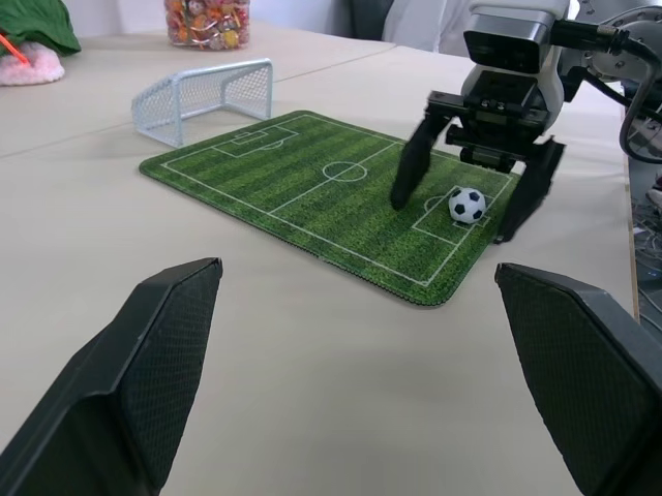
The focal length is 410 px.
how far away is the soccer ball at column 468, row 206 from the camera in this shot
a) 47 millimeters
b) 143 millimeters
c) 251 millimeters
d) 82 millimeters
c
What's the soccer ball at column 468, row 206's width?
a) 22 millimeters
b) 47 millimeters
a
